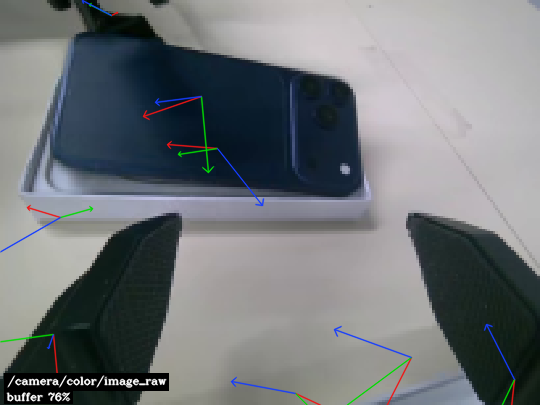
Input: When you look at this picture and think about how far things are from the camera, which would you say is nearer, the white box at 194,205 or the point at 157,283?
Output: The point at 157,283
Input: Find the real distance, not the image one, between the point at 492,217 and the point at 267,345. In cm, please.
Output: 19.6cm
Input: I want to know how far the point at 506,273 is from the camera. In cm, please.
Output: 6.3cm
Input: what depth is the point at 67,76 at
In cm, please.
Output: 15.9cm
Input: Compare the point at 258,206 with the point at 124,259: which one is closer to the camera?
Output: The point at 124,259
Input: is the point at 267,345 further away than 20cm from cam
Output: No
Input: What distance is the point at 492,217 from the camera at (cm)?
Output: 24.2cm
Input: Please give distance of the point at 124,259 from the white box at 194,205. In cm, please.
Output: 10.0cm
